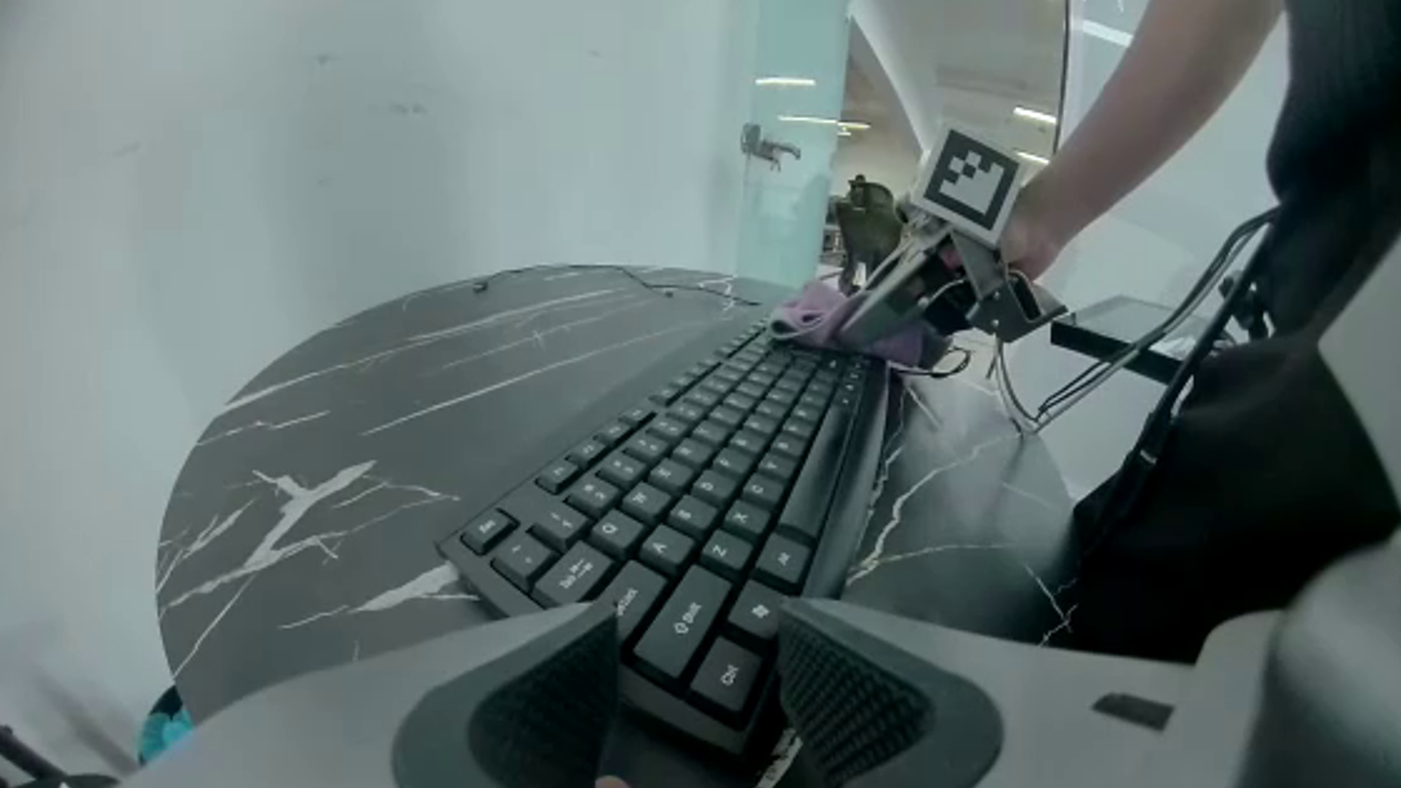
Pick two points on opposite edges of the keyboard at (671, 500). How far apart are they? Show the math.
Actual span: about 13.7 cm
Endpoints: (555, 450), (845, 575)
Span in the image = sqrt((845 - 555)^2 + (575 - 450)^2) = 316 px
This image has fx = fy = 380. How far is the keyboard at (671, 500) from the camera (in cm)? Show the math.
Depth = focal length * actual span / span in the image = 380 * 13.7 / 316 = 16.5 cm
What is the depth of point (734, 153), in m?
0.967
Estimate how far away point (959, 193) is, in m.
0.195
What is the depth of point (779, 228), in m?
0.962
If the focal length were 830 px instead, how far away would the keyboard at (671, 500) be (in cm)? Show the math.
Depth = focal length * actual span / span in the image = 830 * 13.7 / 316 = 36.0 cm
